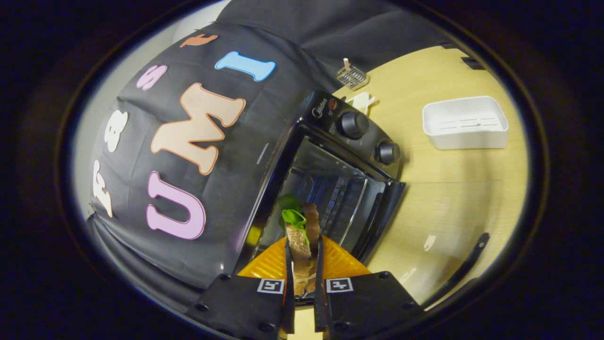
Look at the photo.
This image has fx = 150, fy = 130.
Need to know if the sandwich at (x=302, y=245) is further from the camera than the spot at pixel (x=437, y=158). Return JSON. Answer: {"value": false}
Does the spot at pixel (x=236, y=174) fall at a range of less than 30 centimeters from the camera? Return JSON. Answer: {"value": false}
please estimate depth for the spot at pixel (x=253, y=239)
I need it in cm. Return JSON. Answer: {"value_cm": 12.5}
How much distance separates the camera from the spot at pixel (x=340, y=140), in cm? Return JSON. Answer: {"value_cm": 16.1}
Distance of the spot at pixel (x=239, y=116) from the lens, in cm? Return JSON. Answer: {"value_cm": 53.6}
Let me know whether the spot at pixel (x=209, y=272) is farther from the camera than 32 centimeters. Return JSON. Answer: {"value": true}
